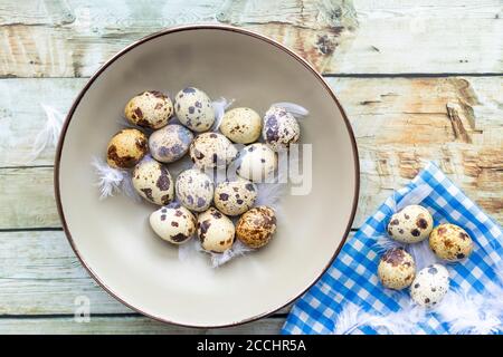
Check whether the width of the beige ceramic plate is under 40 cm. Return JSON.
Answer: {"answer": true}
Does the width of the speckled quail egg @ column 149, row 109 exceed 5 cm? Return JSON.
Answer: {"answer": false}
What is the Euclidean distance between the beige ceramic plate @ column 126, row 220 and the speckled quail egg @ column 149, row 109? Give it in cm. Return JSON.
Answer: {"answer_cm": 8.3}
Does the plate rim @ column 134, row 46 surpass 9 cm in width? Return JSON.
Answer: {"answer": true}
